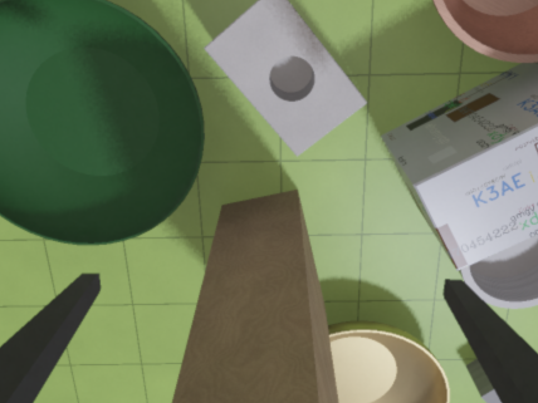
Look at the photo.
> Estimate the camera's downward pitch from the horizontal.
65 deg.
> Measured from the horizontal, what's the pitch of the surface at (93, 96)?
0 deg.
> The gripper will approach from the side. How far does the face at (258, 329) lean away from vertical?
0 deg.
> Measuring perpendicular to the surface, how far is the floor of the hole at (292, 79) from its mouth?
19 millimetres.
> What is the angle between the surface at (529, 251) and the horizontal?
0 deg.
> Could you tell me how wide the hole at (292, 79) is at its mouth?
20 millimetres.
